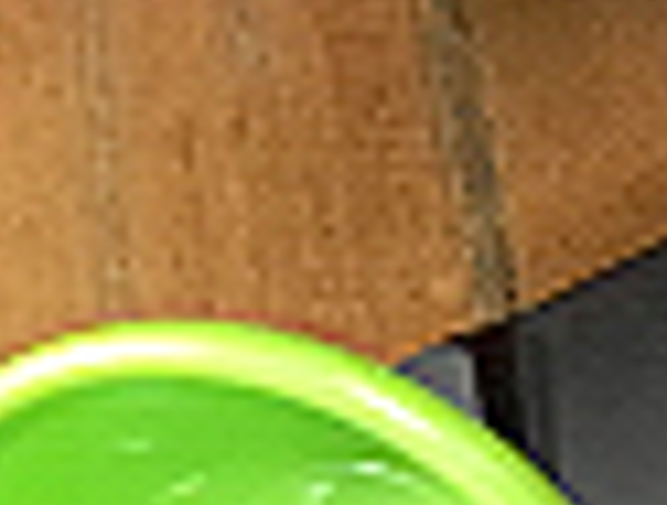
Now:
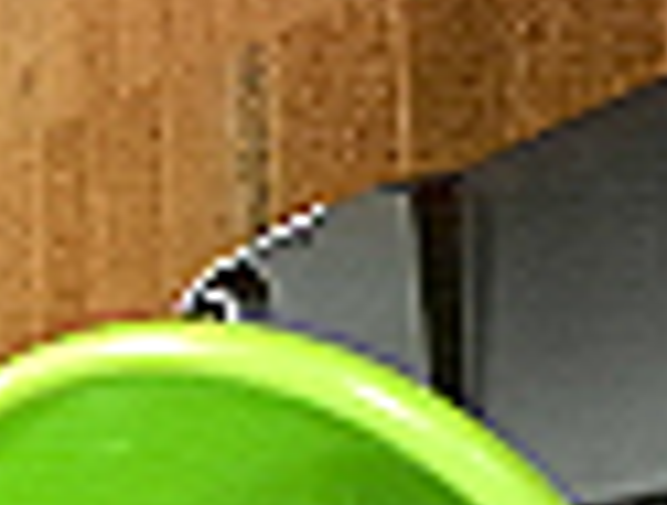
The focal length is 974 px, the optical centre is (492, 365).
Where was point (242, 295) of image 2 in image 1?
hidden
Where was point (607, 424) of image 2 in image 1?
out of view
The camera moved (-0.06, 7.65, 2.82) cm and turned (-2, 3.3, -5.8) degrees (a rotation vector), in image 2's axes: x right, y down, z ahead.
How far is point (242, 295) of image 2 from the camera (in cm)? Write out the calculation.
Same point in image 1: hidden, so can't triangulate
Depth by eye ≈ 67.6 cm
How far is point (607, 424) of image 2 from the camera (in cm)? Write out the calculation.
Same point in image 1: out of view, so can't triangulate
Depth by eye ≈ 54.4 cm
